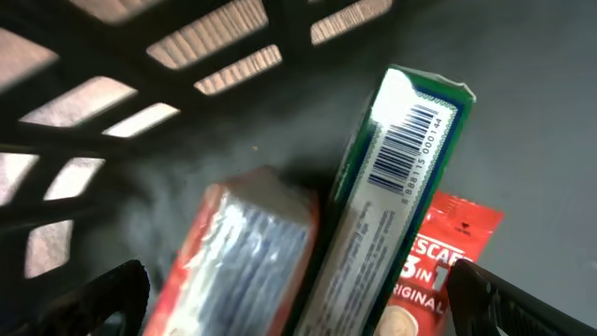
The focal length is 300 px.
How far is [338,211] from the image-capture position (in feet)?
0.26

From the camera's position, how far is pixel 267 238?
2.37 inches

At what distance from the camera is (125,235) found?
0.12 m

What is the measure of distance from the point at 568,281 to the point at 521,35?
9.3cm

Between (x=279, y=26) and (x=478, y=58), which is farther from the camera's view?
(x=478, y=58)

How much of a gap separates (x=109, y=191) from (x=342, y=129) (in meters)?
0.09

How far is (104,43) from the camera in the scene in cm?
5.4

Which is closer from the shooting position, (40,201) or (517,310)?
(517,310)

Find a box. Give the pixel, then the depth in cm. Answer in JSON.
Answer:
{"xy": [354, 252], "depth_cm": 8.1}

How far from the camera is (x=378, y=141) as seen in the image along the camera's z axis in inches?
3.10

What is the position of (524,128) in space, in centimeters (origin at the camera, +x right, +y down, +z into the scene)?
(8.3, -1.5, 11.0)

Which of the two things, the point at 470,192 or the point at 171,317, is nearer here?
the point at 171,317

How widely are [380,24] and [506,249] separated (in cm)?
9.4

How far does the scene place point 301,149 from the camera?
11.5 cm

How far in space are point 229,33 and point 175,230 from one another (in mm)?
82

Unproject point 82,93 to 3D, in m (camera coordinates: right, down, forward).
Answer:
(-0.047, -0.016, 0.065)

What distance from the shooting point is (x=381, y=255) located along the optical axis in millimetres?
80

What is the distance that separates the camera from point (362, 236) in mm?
80

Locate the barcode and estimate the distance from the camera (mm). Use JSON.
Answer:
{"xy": [402, 148], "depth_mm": 78}
